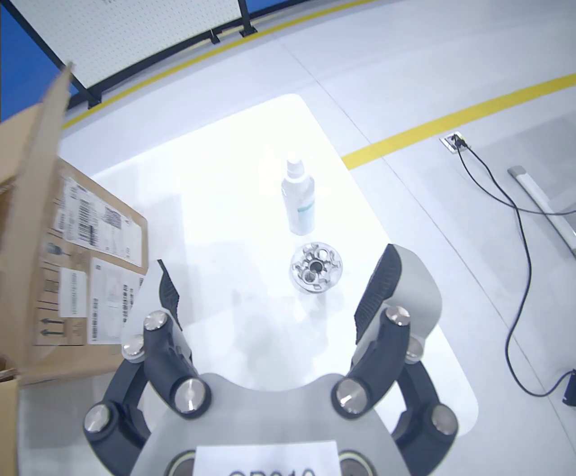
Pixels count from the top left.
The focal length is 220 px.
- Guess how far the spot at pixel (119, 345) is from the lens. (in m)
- It's roughly 0.247 meters from the lens.
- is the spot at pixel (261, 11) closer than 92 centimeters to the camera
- Nope
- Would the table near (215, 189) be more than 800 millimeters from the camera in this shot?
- Nope
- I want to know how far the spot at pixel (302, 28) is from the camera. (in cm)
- Maybe 171.7 centimeters.
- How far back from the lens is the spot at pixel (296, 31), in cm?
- Roughly 170.9 centimeters.
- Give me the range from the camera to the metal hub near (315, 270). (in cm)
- Depth: 24.3 centimeters.
